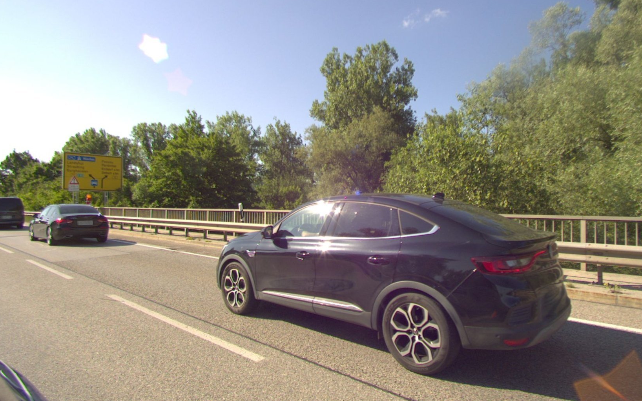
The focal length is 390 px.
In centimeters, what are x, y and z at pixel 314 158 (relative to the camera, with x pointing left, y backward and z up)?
(56, -3773, 400)

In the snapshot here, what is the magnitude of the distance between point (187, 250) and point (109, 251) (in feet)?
7.75

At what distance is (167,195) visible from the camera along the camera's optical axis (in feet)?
92.4

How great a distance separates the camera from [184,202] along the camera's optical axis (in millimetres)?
31079

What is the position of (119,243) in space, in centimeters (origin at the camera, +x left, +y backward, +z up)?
(743, -1481, -153)

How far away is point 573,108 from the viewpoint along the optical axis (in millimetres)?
13473

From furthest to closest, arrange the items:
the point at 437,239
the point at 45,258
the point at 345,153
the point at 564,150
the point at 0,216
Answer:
the point at 345,153, the point at 0,216, the point at 564,150, the point at 45,258, the point at 437,239

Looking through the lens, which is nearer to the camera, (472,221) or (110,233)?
(472,221)

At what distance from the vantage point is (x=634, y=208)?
9916 millimetres

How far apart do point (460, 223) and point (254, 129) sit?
76.6 m

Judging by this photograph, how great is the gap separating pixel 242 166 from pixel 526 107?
20.1 metres

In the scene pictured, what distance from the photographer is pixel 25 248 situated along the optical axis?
1332 centimetres

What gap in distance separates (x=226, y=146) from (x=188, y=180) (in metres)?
4.25

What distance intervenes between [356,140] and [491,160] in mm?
28766

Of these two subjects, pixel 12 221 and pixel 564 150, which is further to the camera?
pixel 12 221

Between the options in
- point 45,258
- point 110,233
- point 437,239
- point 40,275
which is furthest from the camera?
point 110,233

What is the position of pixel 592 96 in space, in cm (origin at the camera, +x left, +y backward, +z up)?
(-913, -1278, 342)

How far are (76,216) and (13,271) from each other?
4965 mm

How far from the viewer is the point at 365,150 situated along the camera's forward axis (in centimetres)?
4135

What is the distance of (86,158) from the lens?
97.0ft

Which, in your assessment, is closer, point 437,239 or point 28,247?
point 437,239

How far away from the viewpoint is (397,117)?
146ft

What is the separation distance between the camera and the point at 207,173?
2933 cm
